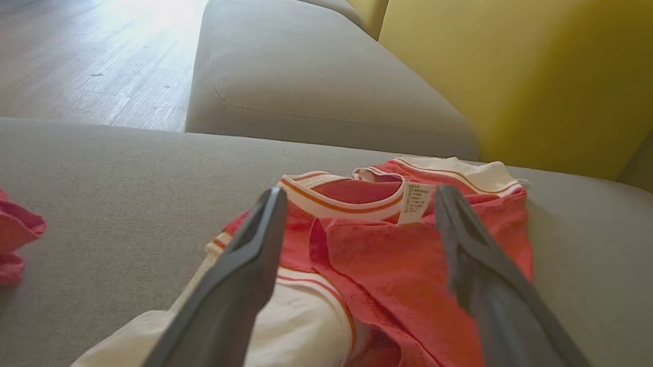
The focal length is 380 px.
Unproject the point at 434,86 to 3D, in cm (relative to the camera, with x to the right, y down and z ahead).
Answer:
(29.3, -26.3, 98.1)

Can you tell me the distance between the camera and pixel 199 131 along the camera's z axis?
64.6cm

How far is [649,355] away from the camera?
293mm

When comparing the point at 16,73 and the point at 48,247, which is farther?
the point at 16,73

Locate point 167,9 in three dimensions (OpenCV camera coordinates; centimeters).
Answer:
(-85.4, -93.1, 197.4)

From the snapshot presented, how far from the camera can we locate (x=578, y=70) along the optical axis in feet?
2.04

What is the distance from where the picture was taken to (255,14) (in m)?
1.02

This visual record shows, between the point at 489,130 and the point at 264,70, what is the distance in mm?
474

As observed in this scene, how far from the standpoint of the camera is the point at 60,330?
0.22 metres

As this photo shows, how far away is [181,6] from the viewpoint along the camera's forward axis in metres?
2.05

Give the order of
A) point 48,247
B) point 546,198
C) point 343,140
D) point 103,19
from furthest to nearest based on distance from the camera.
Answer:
point 103,19 → point 343,140 → point 546,198 → point 48,247

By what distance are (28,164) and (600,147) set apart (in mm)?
873

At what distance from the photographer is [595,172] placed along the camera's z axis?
727 millimetres

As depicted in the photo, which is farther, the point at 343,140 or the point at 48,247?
the point at 343,140

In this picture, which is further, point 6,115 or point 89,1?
point 89,1

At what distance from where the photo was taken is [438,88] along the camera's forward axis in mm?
964

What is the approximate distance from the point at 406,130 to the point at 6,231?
0.62 m

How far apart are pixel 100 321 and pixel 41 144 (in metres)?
0.21

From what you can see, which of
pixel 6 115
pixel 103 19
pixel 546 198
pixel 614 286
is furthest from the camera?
pixel 103 19

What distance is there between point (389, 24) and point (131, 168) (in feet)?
3.99

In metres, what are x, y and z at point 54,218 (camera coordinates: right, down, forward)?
(-0.194, 0.025, 0.283)

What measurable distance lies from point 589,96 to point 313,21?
799 mm

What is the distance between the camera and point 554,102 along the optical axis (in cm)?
66.0
